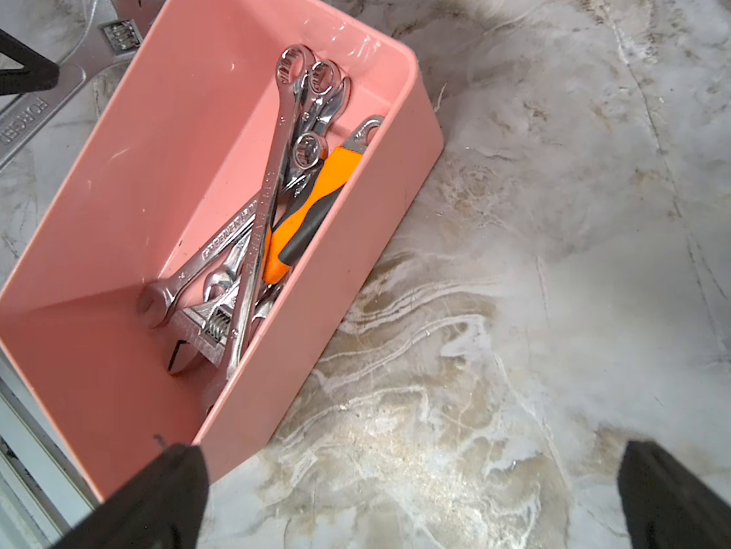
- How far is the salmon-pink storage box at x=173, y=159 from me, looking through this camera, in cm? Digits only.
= 28.3
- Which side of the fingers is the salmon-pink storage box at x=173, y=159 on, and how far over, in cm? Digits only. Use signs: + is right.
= -15.8
